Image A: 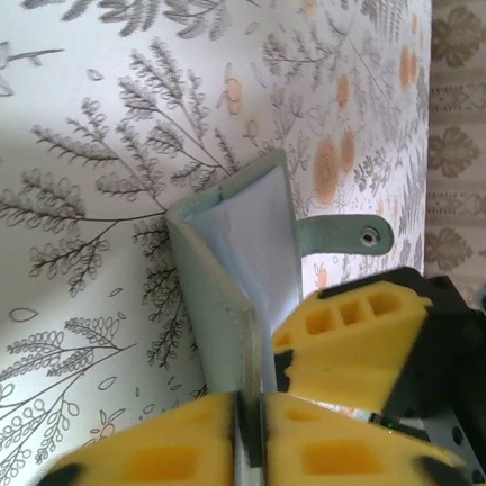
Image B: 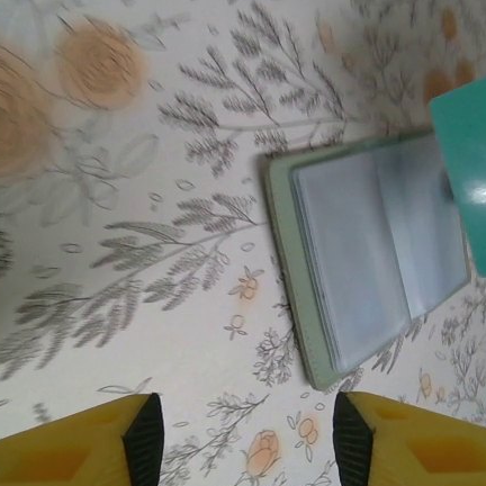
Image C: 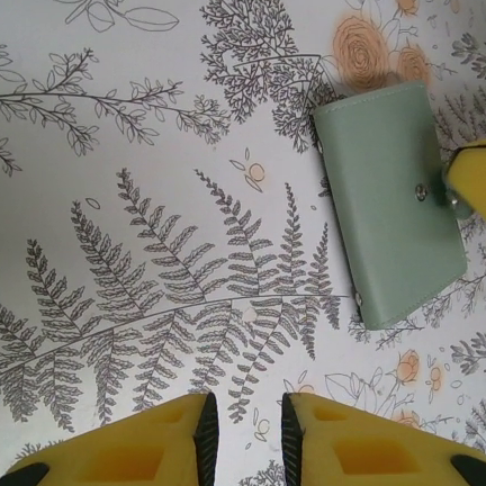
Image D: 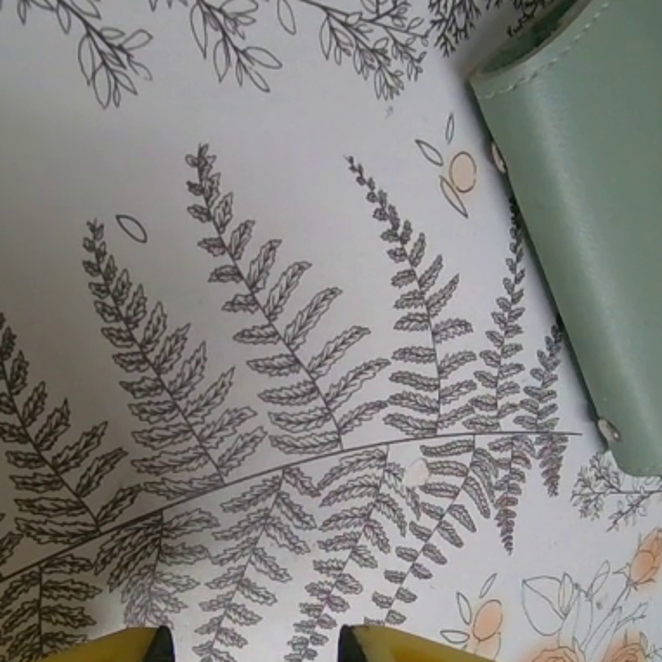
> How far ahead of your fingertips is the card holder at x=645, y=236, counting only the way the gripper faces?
Estimated 2.8 in.
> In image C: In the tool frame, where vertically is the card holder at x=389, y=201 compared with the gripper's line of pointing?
Roughly 0.2 in up.
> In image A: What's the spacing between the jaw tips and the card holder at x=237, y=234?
I'd put it at 3.3 in.
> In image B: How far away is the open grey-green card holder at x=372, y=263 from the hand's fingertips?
It's 5.5 in.
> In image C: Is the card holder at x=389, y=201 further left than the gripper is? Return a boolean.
false
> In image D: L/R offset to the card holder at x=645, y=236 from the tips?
I'd say 3.2 in right.
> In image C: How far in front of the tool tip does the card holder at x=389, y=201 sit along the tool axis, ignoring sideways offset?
Estimated 4.8 in.
